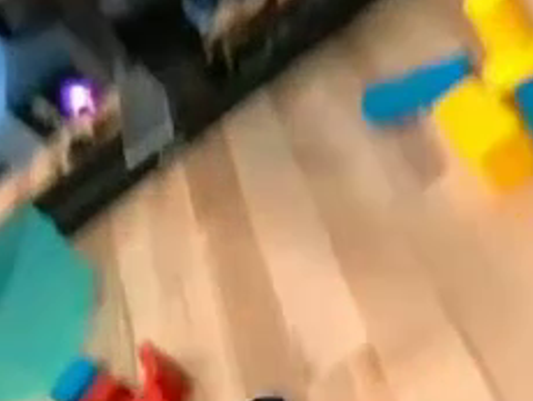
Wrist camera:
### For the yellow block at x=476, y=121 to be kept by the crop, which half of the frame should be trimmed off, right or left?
Left.

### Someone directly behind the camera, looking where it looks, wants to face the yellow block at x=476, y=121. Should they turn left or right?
Right.

